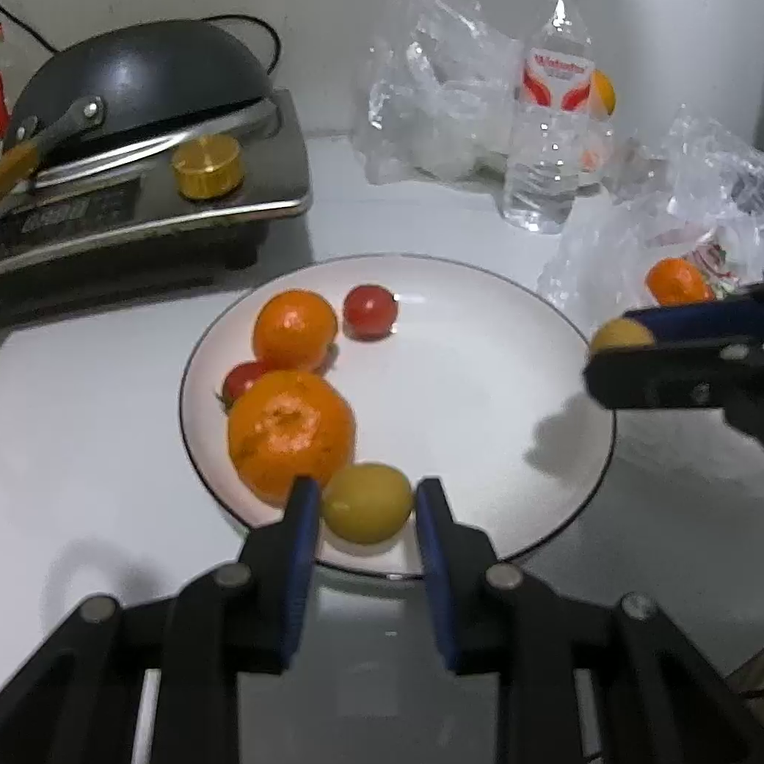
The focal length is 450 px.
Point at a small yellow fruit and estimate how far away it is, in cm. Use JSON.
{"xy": [368, 515], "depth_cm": 11.6}
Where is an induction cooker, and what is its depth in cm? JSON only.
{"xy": [162, 214], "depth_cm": 21.9}
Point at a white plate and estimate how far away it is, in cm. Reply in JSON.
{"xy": [478, 383], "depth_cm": 20.6}
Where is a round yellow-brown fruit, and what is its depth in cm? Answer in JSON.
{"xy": [621, 335], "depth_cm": 12.2}
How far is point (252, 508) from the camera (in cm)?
13.7
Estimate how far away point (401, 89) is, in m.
0.353
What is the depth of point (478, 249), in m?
0.321
